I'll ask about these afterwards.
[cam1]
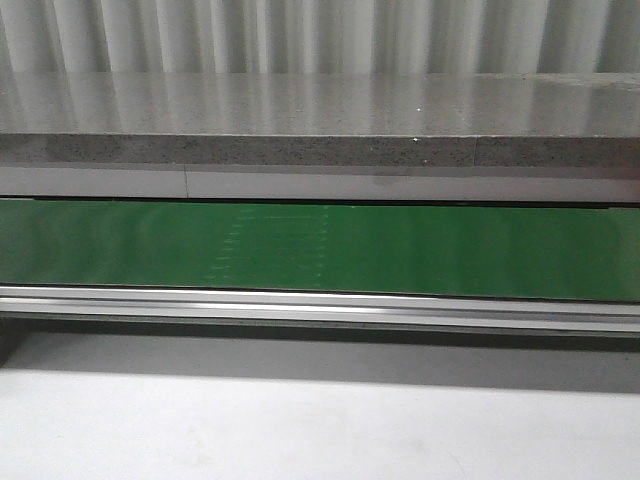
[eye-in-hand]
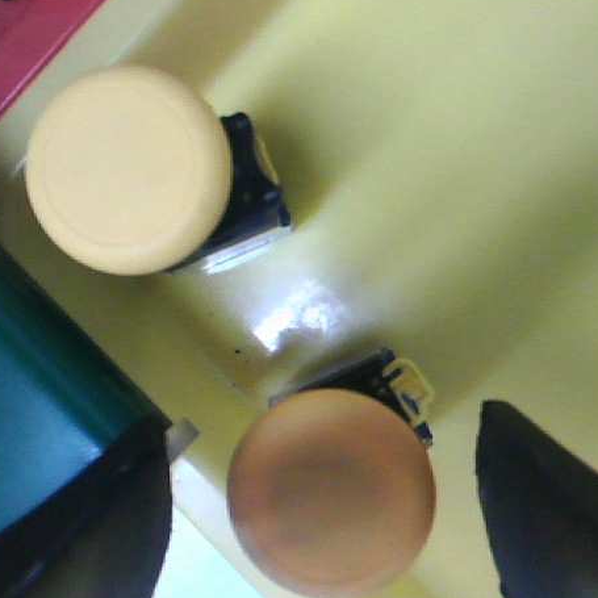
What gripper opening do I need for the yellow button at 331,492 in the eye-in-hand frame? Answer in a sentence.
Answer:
The width across the yellow button at 331,492 in the eye-in-hand frame works out to 38 mm.
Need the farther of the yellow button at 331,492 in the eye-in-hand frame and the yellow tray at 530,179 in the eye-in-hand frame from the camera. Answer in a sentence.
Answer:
Given the yellow button at 331,492 in the eye-in-hand frame and the yellow tray at 530,179 in the eye-in-hand frame, the farther one from the lens is the yellow tray.
